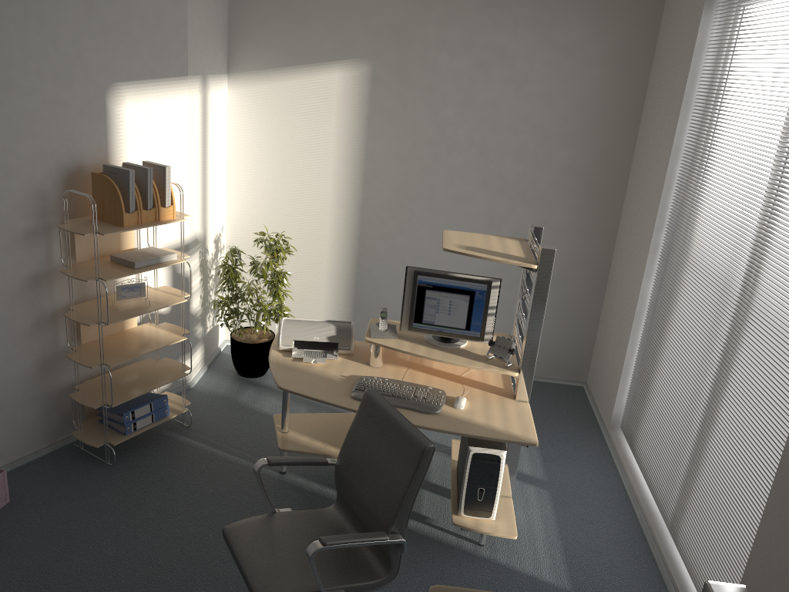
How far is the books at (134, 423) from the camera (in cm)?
418.5
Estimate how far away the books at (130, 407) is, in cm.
417.2
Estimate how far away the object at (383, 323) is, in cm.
383.9
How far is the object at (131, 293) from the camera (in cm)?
392.5
